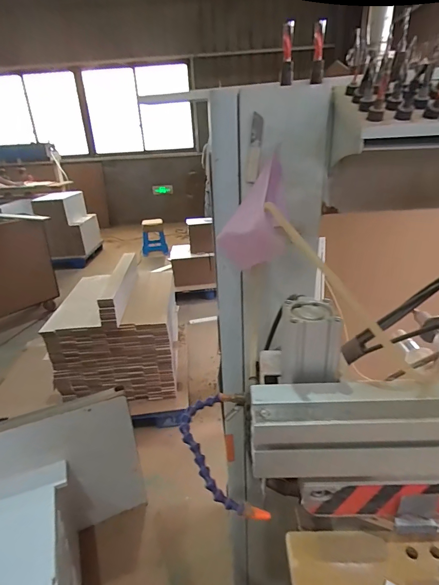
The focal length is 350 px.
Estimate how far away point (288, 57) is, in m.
0.551
